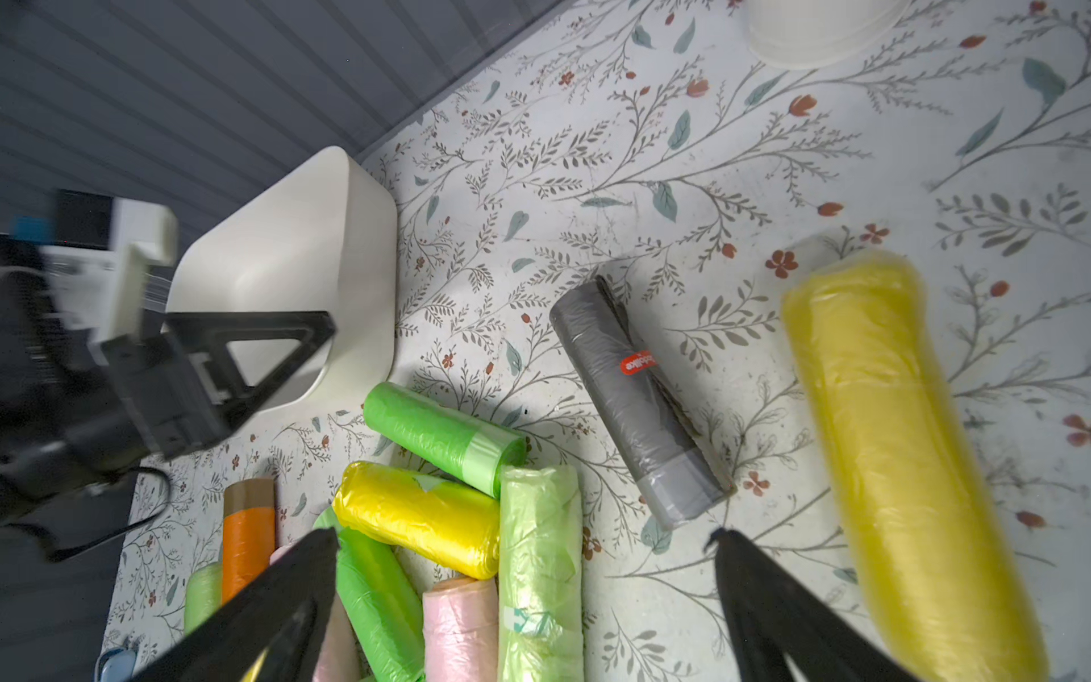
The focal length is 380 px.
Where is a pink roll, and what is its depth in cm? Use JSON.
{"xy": [460, 602], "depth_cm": 24.5}
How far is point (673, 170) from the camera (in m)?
0.292
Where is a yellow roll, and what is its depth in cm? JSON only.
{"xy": [422, 512], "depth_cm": 27.1}
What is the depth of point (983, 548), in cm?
14.2
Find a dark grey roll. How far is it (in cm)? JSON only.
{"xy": [638, 408], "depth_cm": 22.1}
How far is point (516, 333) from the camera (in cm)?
32.4
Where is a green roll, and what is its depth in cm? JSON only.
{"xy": [467, 446], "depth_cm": 27.4}
